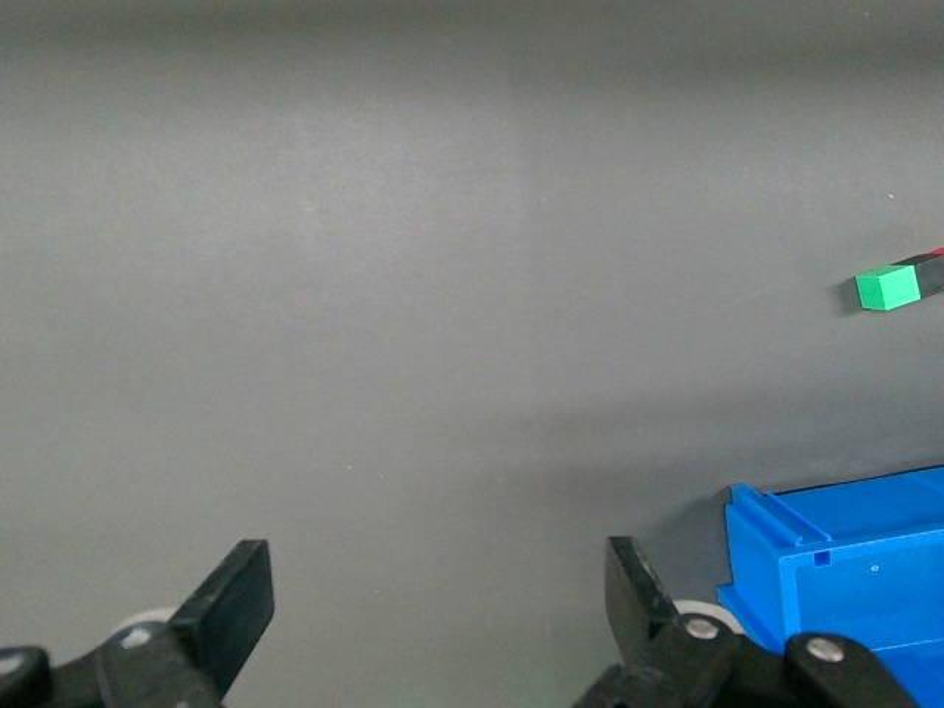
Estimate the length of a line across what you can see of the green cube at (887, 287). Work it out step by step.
Physical span ≈ 4.2 cm
Edge pixels: (881, 267), (895, 308)
Span in the image = √((895 - 881)² + (308 - 267)²) = 43 px
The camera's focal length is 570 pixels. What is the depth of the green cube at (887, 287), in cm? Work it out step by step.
Distance = focal length · physical span / span in the image = 570 · 4.2 / 43 = 55.7 cm
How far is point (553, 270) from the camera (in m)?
0.576
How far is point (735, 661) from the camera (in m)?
0.099
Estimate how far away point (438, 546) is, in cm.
61.8
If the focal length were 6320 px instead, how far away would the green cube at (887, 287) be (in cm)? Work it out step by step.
Distance = focal length · physical span / span in the image = 6320 · 4.2 / 43 = 617.3 cm
